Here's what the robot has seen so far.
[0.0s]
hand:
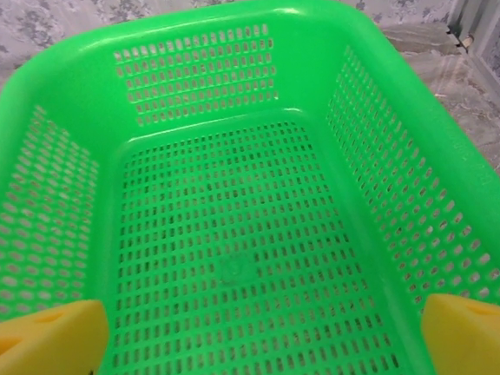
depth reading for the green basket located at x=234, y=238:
252 millimetres.
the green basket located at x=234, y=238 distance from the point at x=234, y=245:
6 millimetres.
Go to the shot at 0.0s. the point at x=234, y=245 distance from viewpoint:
249 millimetres.
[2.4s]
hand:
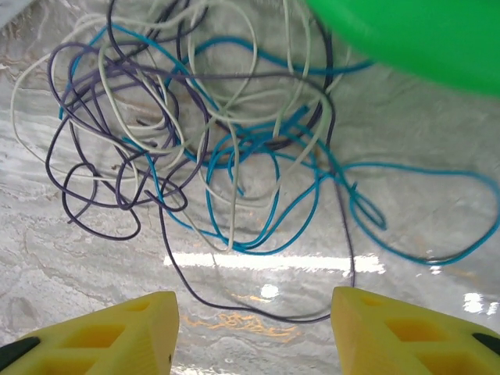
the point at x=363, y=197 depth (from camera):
157 millimetres.
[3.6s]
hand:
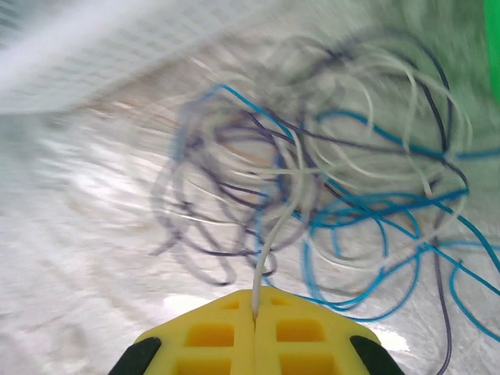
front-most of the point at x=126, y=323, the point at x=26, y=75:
The point at x=26, y=75.
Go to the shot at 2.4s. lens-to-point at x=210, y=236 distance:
185 millimetres.
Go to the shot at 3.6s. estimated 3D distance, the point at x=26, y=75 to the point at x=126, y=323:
179 millimetres.
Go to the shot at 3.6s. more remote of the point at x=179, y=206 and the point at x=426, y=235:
The point at x=179, y=206.
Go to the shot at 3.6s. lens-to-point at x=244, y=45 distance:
195 millimetres.
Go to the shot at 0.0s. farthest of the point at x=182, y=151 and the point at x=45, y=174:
The point at x=182, y=151.
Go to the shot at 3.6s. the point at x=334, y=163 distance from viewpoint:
180 millimetres.
